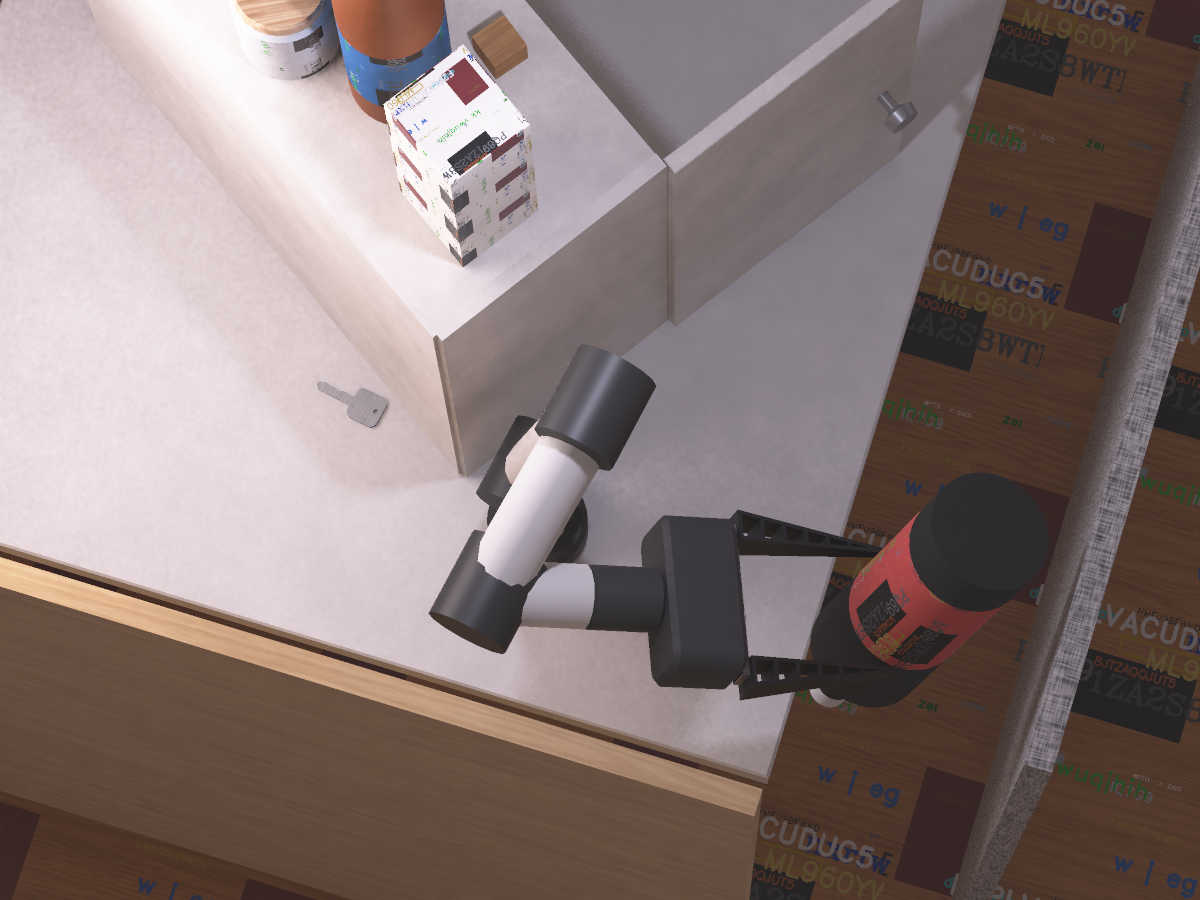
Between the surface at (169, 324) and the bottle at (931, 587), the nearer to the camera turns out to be the bottle at (931, 587).
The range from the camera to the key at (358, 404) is 3.69 m.
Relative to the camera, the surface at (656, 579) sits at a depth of 3.24 m.
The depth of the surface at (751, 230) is 3.61 m.
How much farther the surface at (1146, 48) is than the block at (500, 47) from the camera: 1.31 m.
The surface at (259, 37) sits 3.23 m from the camera.
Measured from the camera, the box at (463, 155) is 3.09 m away.
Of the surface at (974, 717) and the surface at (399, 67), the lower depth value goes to the surface at (399, 67).
